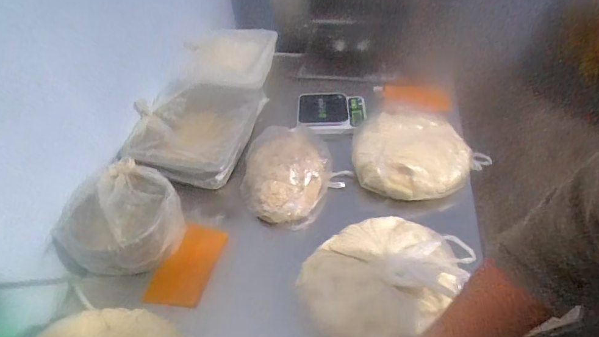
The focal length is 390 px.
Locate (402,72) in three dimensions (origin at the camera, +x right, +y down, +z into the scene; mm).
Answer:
(332, -308, 1255)

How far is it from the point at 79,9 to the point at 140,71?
0.244 meters

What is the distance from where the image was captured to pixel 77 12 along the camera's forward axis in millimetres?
1154

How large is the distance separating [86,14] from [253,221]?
84.1cm

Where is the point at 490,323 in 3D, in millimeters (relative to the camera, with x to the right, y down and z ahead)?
(223, 181, 449)

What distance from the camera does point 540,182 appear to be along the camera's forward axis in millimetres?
920

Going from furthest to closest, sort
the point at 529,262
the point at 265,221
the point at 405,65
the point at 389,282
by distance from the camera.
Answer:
the point at 405,65 > the point at 265,221 > the point at 389,282 > the point at 529,262

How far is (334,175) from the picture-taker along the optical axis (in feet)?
2.981

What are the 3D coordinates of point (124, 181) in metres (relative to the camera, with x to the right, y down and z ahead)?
(-0.356, 0.026, 0.785)

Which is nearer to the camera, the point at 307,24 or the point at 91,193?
the point at 91,193

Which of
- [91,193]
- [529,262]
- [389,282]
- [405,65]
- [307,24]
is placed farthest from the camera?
[307,24]

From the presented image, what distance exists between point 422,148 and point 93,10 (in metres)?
1.019

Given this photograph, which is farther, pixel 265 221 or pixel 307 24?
pixel 307 24

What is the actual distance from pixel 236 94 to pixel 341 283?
0.594 m

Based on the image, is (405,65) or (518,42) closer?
(518,42)

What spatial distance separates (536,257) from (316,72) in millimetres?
954

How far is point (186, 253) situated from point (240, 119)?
41.8 cm

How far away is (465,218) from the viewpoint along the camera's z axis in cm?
88.5

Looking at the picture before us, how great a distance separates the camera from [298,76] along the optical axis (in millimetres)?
1233

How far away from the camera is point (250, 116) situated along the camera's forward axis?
1064 mm

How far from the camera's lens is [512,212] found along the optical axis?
0.875 metres

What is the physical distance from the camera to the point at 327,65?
128.3 cm

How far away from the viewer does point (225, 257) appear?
78.6 centimetres
